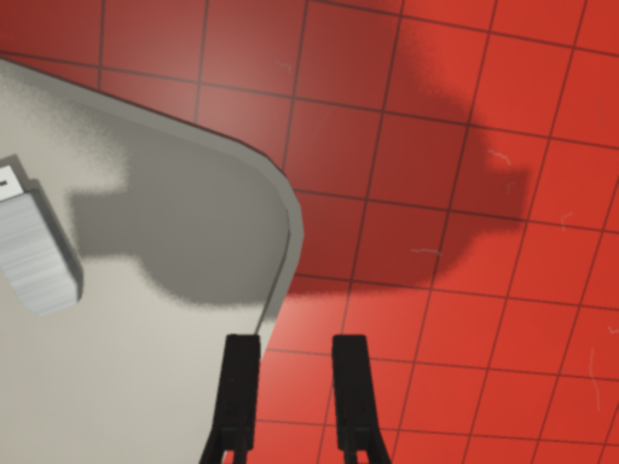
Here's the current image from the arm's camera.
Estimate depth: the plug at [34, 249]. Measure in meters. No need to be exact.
About 0.16 m.
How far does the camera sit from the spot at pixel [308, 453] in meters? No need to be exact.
About 0.21 m.
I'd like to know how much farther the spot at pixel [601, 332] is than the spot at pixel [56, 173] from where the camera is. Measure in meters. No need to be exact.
About 0.04 m.
